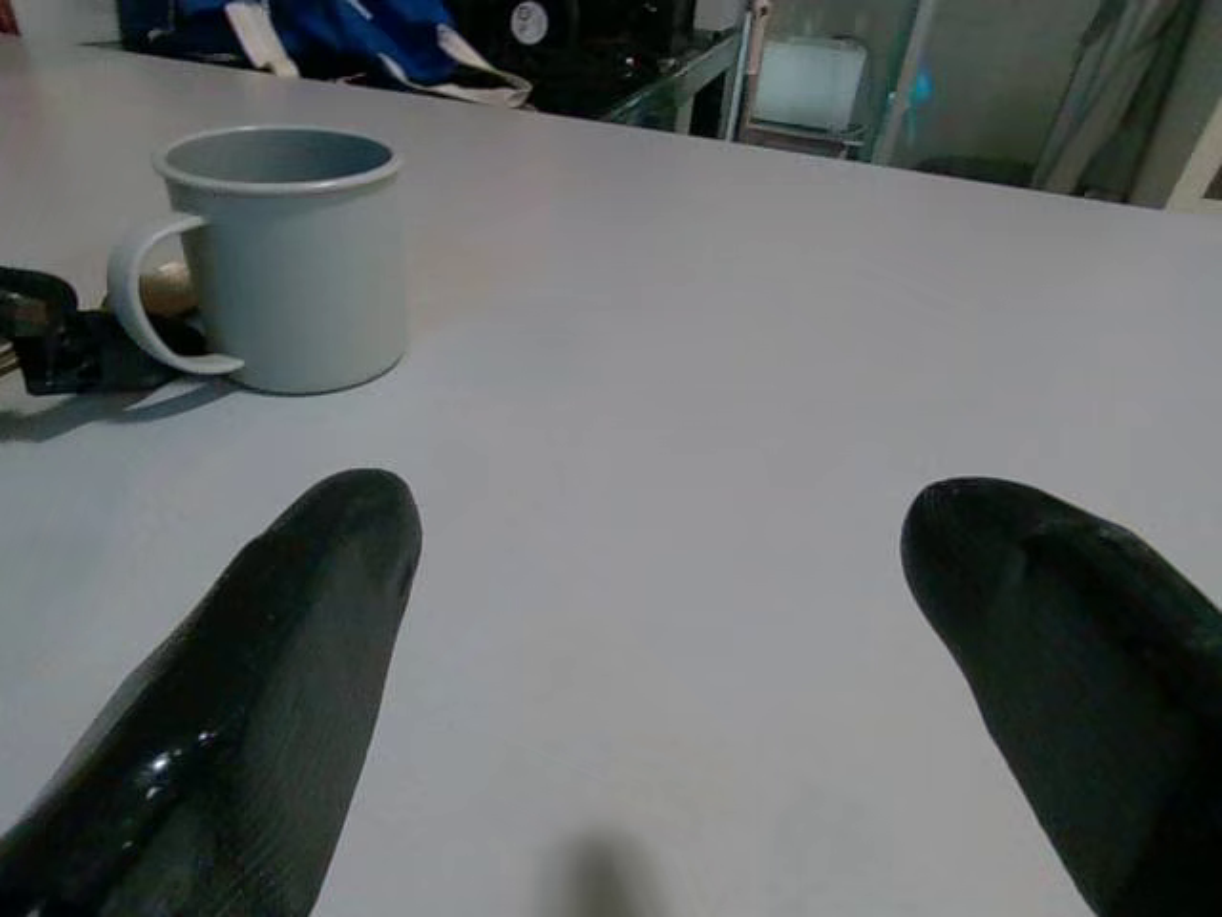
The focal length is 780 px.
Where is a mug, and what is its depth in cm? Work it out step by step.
Location: (287, 214)
Opposite edges: (109, 259), (403, 259)
Size in the image = 403 - 109 = 294 px
Actual size: about 9.7 cm
Distance = focal length * actual size / size in the image = 780 * 9.7 / 294 = 25.7 cm
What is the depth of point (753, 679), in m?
0.195
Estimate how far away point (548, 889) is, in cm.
15.1
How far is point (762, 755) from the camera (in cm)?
17.8
